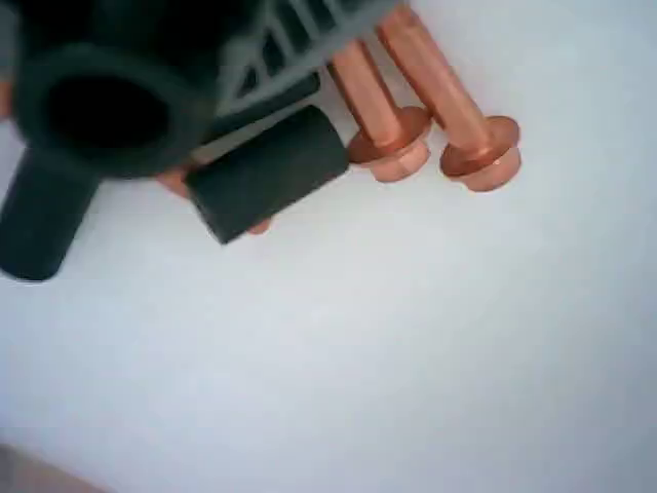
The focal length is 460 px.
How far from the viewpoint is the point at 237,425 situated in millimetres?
193

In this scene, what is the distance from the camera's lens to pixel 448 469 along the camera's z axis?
197 millimetres
